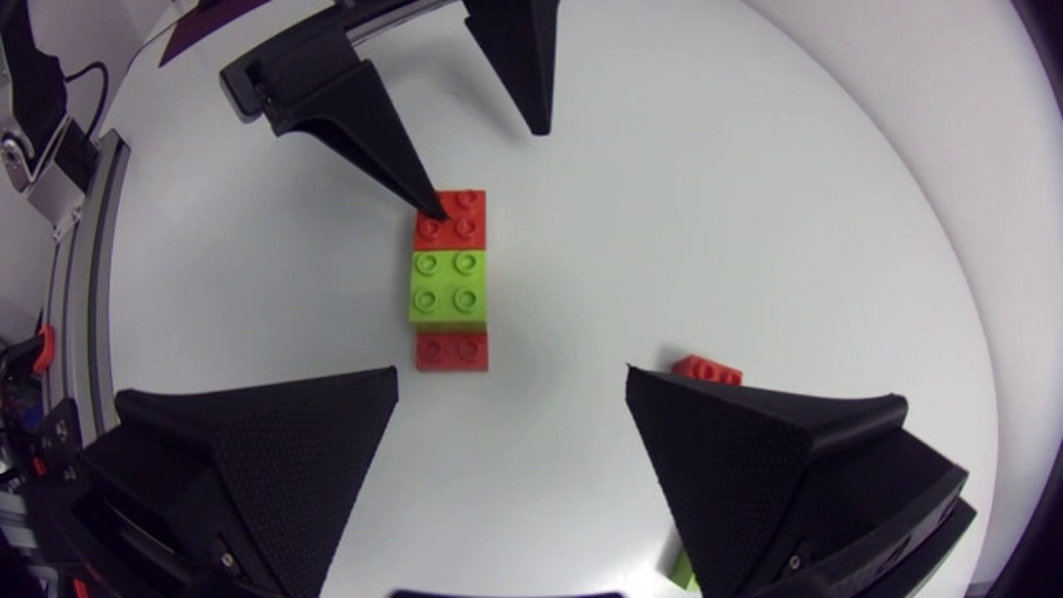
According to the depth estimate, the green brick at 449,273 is 15.2 centimeters from the camera.
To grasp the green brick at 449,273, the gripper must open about 3.0 centimeters.
